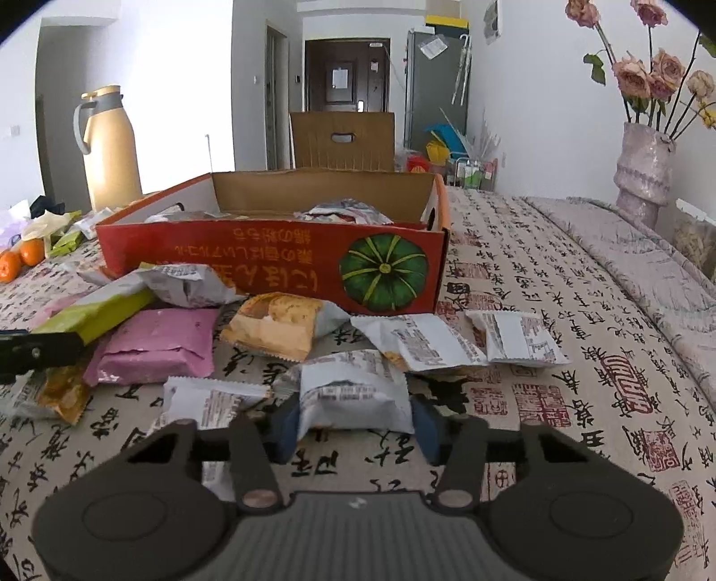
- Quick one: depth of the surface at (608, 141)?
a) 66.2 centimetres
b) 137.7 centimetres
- a
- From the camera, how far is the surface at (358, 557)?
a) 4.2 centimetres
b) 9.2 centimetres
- a
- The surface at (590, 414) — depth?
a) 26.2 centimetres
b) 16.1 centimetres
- b
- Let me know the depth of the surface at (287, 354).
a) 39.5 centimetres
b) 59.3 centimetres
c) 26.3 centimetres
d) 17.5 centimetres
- d
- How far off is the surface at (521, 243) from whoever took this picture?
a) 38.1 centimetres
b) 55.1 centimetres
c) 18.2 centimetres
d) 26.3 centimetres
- a
